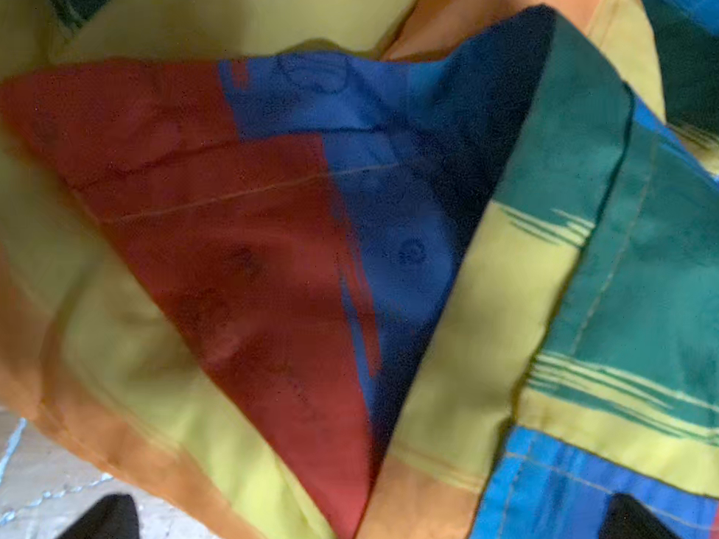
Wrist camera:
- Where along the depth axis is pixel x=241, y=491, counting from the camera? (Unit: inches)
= 4.8
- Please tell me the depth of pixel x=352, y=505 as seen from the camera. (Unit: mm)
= 122
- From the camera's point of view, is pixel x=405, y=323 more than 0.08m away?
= yes
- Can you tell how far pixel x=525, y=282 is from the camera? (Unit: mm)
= 114
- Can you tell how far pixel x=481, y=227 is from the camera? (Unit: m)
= 0.114
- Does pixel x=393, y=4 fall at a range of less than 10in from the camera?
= yes
